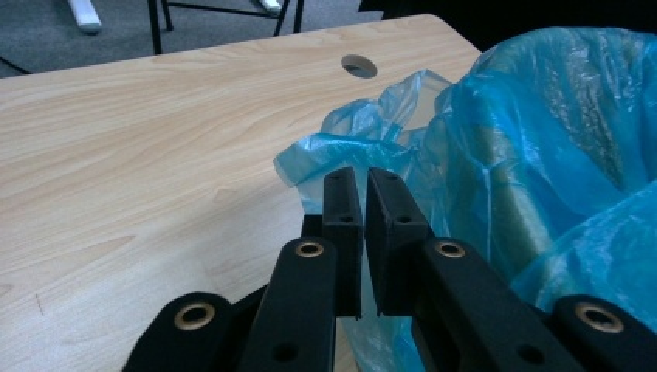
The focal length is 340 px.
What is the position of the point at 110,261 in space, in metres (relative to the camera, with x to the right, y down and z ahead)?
(-0.153, 0.052, 0.234)

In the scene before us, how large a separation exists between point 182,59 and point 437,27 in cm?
42.1

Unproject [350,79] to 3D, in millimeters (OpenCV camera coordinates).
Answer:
(28, -134, 422)

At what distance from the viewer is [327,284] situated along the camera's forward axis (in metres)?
0.062

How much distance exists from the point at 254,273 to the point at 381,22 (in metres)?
0.446

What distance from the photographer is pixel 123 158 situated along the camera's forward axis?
0.281 meters

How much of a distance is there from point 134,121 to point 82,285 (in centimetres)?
15.1

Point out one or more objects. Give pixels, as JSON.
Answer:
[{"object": "bag", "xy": [533, 130]}]

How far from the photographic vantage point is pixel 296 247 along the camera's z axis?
73 millimetres

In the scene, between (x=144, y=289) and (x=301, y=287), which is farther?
(x=144, y=289)

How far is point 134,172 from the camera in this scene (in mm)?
276

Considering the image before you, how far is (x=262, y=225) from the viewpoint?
0.914 feet

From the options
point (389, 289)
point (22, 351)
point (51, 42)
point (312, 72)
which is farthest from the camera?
point (51, 42)

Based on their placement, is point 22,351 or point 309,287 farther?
point 22,351

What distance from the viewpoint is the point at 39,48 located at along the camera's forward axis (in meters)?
1.109

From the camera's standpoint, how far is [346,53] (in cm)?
45.3

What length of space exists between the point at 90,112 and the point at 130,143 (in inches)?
2.00

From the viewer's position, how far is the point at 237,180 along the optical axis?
11.69 inches
